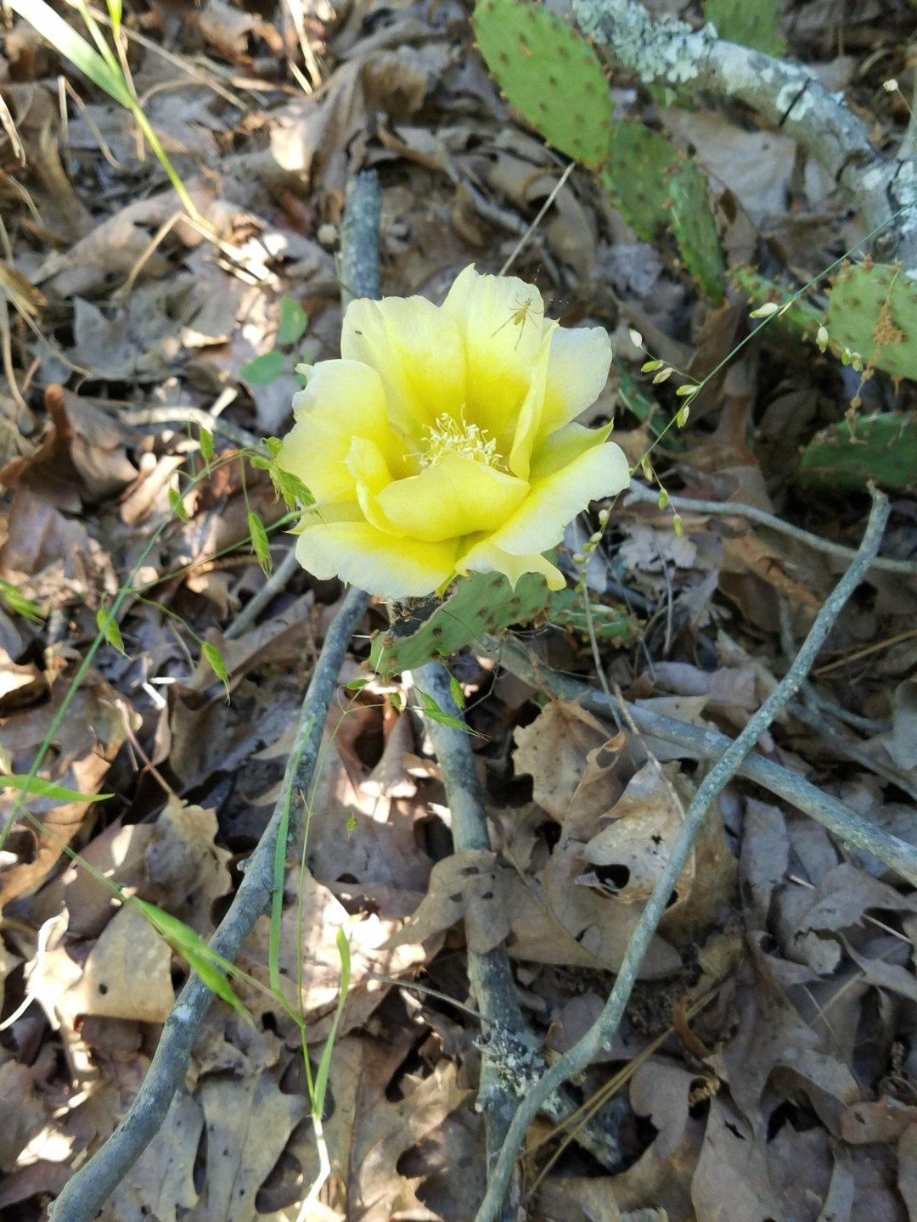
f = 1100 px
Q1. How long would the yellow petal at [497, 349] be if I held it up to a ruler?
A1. about 4.4 centimeters

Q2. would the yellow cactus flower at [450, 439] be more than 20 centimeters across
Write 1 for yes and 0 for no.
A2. 0

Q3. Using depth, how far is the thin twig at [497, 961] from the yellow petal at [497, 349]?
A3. about 17.9 centimeters

